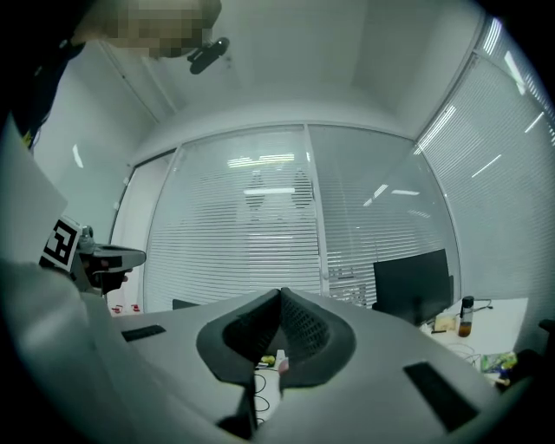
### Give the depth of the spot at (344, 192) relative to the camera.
79.9 cm

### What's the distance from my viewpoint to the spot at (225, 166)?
97.9 cm

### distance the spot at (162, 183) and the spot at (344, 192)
158.7 cm

